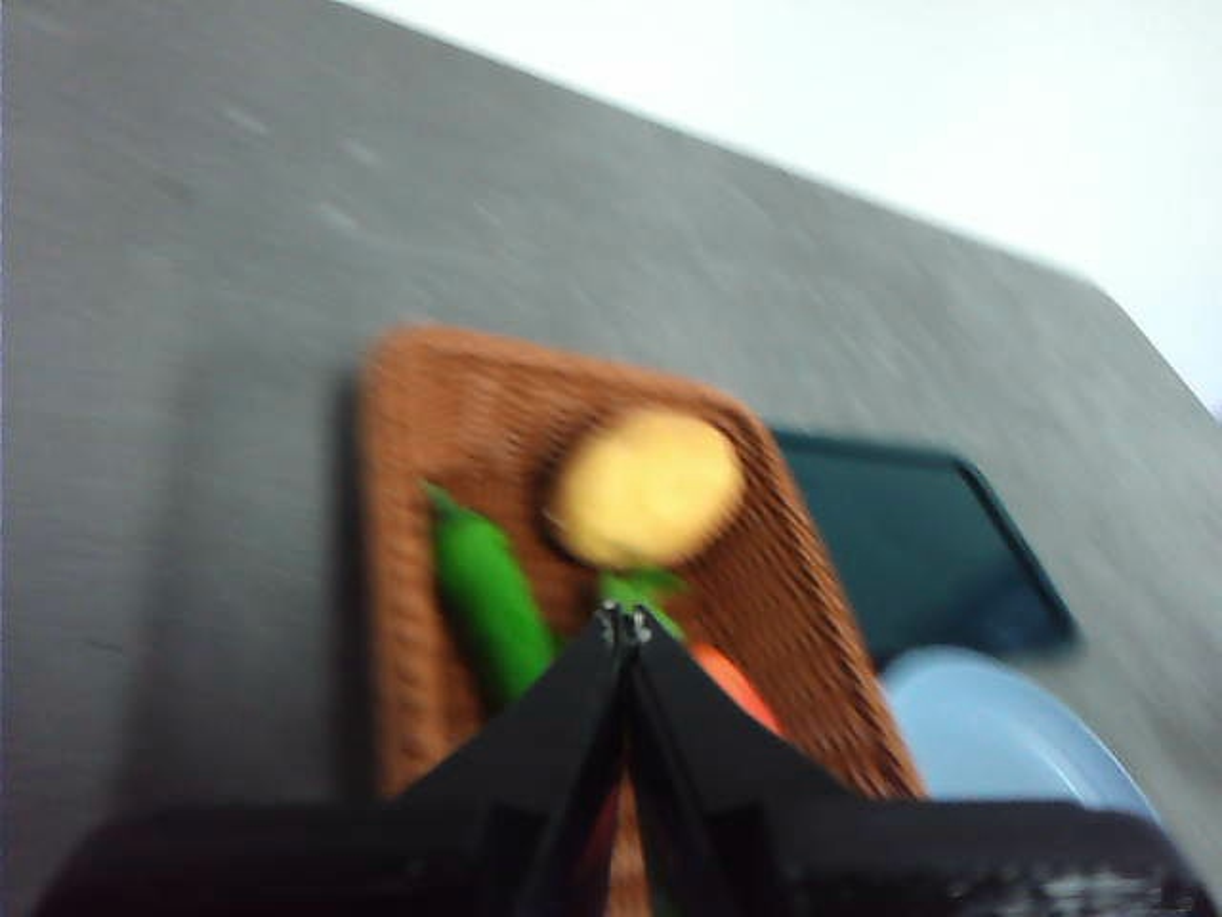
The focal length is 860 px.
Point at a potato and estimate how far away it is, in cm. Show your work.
Position in the image: (646, 491)
Endpoints: (588, 435), (702, 548)
Apparent span = √((702 − 588)² + (548 − 435)²) = 161 px
Real span ≈ 7.0 cm
Distance from the camera = focal length × real span ÷ apparent span = 860 × 7.0 ÷ 161 = 37.4 cm
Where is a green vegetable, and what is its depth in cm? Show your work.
Position in the image: (485, 587)
Endpoints: (444, 603), (521, 569)
Apparent span = √((521 − 444)² + (603 − 569)²) = 84 px
Real span ≈ 3.0 cm
Distance from the camera = focal length × real span ÷ apparent span = 860 × 3.0 ÷ 84 = 30.7 cm
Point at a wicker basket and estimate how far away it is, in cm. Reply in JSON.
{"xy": [472, 411], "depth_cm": 37.0}
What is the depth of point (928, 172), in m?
0.907
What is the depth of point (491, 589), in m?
0.307
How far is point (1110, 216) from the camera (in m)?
1.024
